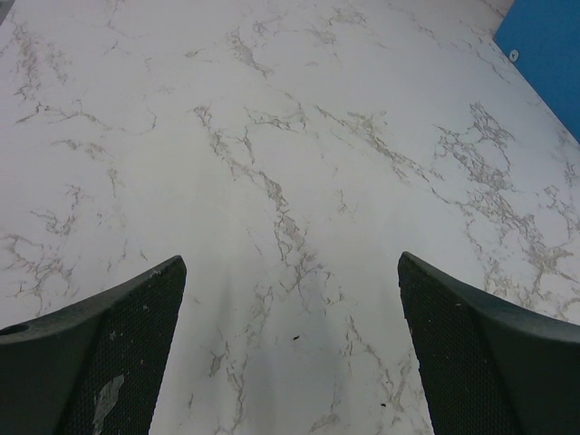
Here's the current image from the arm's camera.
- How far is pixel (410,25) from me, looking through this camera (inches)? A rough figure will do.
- Roughly 14 in from the viewpoint.
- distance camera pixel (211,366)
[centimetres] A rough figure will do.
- That's 20 cm.
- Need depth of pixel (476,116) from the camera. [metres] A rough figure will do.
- Depth: 0.30 m.
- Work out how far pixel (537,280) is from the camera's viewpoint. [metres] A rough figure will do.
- Around 0.23 m.
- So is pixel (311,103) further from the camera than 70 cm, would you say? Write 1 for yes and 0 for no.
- 0
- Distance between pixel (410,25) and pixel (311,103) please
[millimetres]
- Somewhere around 160 mm.
